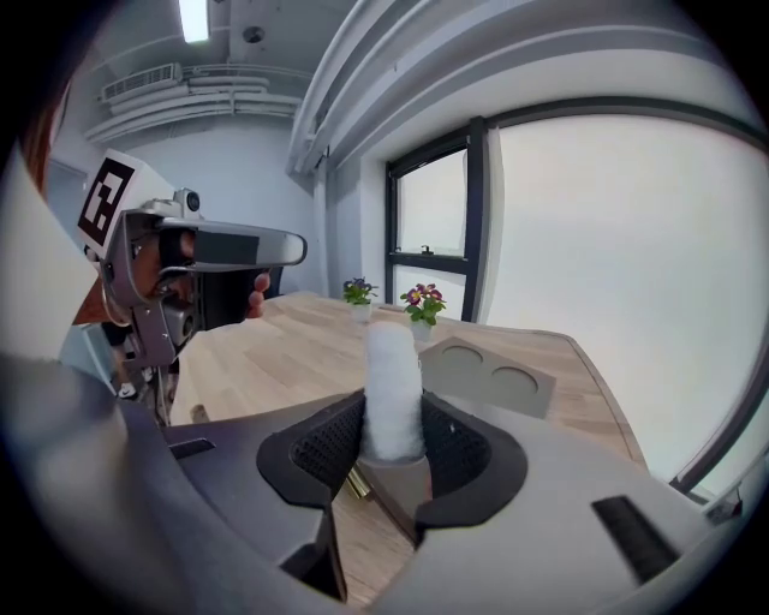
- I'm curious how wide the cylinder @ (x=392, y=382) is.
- 3.4 centimetres
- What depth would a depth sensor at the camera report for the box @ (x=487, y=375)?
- 27.8 centimetres
